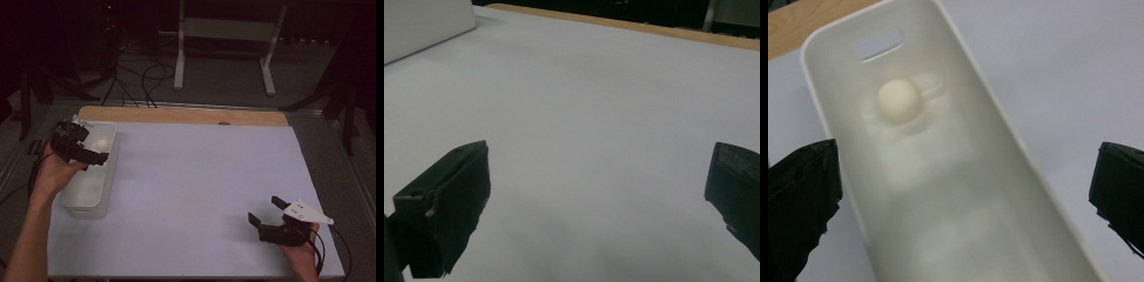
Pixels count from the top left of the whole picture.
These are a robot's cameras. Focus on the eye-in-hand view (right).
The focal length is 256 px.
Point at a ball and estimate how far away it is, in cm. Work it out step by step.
Position in the image: (897, 101)
Opposite edges: (876, 101), (922, 101)
Size in the image = 922 - 876 = 46 px
Actual size ~ 4.4 cm
Depth = focal length * actual size / size in the image = 256 * 4.4 / 46 = 24.5 cm
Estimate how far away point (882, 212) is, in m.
0.21
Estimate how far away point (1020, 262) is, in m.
0.20
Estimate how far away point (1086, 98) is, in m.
0.24
